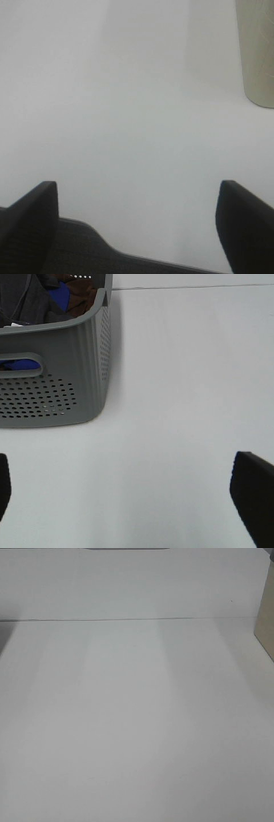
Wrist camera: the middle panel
### How far off is the towel at (20,297) from pixel (112,436) (inches)? Round it. Reply in plain English.
11 in or so.

### Find the depth of pixel (53,350). I need it in inches. Round it. Reply in plain English.
The depth is 12 in.

### How far is pixel (151,471) from me, looking through this camera (inches)? Round it. Reply in plain English.
Close to 15 in.

